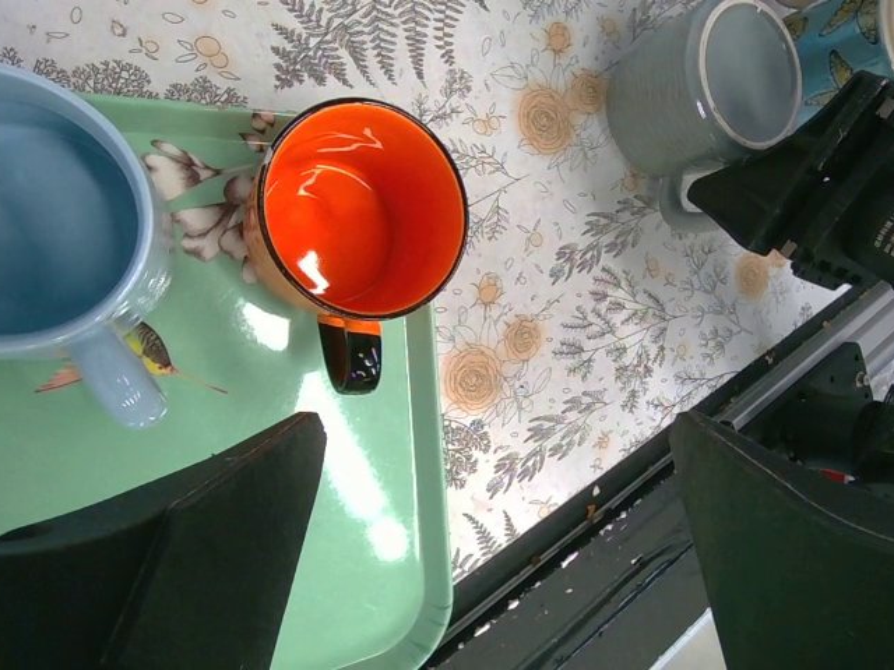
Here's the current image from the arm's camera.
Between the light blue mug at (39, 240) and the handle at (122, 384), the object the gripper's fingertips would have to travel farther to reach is the light blue mug.
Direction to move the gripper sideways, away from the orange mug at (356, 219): right.
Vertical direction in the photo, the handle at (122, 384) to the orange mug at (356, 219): up.
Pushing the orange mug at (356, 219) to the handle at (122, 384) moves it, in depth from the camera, closer
